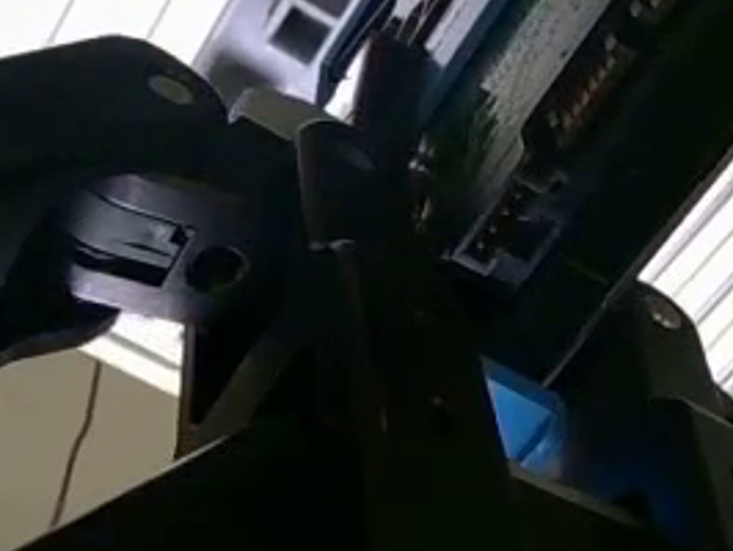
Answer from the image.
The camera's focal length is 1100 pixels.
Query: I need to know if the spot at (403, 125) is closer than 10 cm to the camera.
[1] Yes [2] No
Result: 2
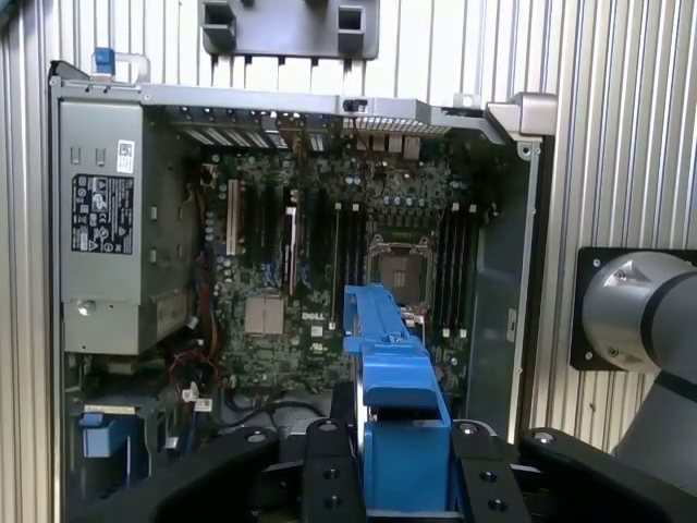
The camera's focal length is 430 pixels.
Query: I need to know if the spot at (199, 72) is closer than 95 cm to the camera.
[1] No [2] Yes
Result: 2
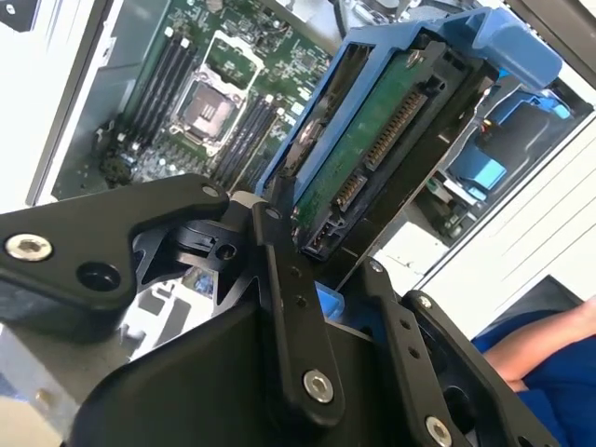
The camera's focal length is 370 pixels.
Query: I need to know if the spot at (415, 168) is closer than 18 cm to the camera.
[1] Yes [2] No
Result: 1
